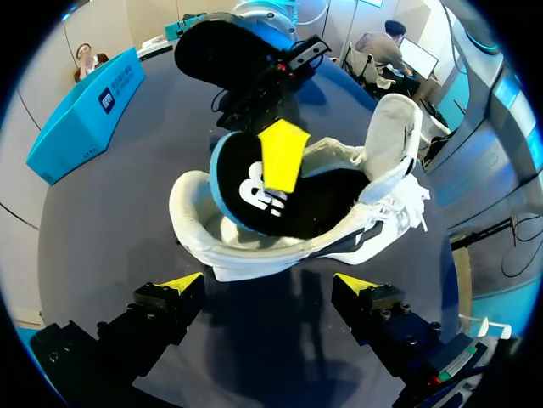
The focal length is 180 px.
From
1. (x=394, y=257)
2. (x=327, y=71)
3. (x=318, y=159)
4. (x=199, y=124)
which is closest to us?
(x=318, y=159)

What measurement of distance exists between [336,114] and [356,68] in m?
1.793

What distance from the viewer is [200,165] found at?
9.27 inches

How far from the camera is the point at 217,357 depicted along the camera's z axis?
14.4 cm

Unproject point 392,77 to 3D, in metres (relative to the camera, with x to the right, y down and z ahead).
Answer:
(1.266, -1.347, 1.147)

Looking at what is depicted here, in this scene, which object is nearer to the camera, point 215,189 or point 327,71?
point 215,189

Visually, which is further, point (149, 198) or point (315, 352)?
point (149, 198)

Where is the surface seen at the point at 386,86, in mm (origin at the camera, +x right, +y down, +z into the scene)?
(1205, -1259, 1235)

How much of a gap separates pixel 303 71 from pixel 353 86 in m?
0.393

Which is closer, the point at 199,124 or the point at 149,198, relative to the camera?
the point at 149,198

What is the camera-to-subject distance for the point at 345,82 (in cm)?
37.0

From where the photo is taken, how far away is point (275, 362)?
0.146 m

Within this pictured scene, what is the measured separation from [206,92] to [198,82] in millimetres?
66

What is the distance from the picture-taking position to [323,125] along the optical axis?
28.2 cm

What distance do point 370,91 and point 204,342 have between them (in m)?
2.321

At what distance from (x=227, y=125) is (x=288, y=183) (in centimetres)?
10.9

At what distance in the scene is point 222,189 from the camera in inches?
3.62

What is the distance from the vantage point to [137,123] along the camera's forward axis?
10.75 inches

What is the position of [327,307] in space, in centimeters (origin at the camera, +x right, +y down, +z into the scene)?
(6.5, 11.2, 17.4)

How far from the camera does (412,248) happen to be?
0.668 feet

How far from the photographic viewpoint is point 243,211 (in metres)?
0.099

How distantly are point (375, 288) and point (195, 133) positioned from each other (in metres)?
0.306

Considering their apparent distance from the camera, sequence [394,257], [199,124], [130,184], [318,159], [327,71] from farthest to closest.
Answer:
[327,71], [199,124], [130,184], [394,257], [318,159]
